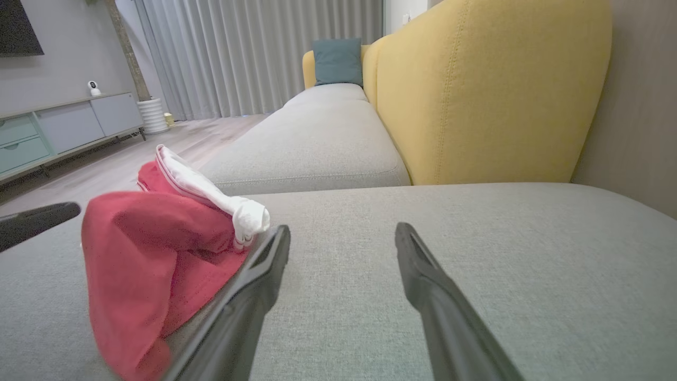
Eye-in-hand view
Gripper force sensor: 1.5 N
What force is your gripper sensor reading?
1.5 N
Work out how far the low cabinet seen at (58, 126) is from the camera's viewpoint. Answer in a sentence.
The depth of the low cabinet seen at (58, 126) is 185.6 cm.
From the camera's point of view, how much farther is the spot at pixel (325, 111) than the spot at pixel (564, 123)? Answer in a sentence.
The range offset of the spot at pixel (325, 111) beyond the spot at pixel (564, 123) is 61.3 cm.
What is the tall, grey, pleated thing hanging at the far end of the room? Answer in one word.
Curtain
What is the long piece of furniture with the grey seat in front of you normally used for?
Sitting or lounging on
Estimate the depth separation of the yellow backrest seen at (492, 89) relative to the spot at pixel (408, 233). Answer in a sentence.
Relative to the spot at pixel (408, 233), the yellow backrest seen at (492, 89) is further back by 34.1 cm.
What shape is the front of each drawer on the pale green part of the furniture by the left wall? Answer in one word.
Rectangular
